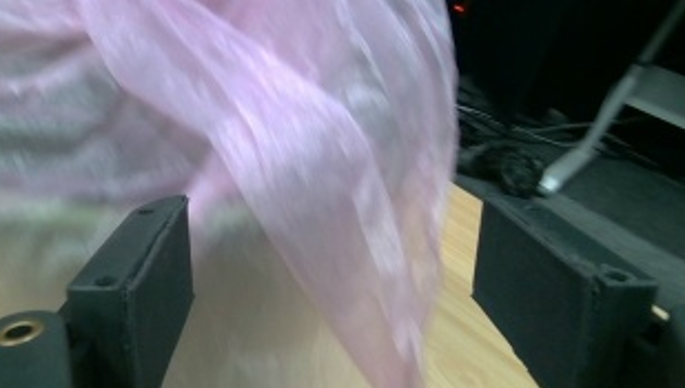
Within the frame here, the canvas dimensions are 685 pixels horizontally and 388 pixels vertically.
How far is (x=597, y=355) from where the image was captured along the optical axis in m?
0.07

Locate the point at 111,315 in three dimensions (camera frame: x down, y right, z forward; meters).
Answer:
(0.017, -0.032, 0.065)

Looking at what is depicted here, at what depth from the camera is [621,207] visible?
5.581ft

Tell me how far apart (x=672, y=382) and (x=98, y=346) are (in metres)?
0.07

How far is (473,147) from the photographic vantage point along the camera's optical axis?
169.5cm

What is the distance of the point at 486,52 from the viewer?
6.227 ft

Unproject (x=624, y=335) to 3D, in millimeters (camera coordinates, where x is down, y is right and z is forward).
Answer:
(20, 39, 72)

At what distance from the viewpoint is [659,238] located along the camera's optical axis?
1608 millimetres

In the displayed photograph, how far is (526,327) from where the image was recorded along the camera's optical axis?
8.7cm

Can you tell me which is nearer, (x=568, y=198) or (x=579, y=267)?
(x=579, y=267)

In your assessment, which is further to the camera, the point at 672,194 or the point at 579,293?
the point at 672,194

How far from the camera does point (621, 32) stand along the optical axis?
1.67 m

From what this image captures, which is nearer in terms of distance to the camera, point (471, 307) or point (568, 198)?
point (471, 307)

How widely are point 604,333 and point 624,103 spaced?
75.33 inches

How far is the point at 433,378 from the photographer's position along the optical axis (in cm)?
32.2

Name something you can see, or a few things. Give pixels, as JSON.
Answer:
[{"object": "bag", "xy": [269, 94]}]

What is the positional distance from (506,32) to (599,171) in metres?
0.61

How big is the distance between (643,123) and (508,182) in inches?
27.85
